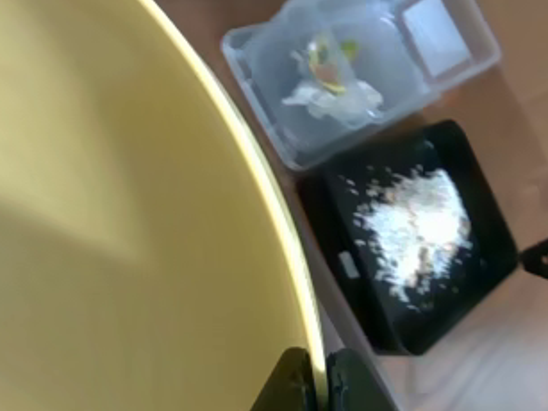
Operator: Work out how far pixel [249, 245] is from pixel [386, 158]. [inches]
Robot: 21.2 in
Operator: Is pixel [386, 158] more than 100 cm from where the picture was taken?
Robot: no
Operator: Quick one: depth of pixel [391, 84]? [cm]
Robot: 66.8 cm
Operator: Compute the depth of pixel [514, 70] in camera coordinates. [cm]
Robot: 88.7 cm
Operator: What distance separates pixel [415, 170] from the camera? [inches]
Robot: 25.2 in
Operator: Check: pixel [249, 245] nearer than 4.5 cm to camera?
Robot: no
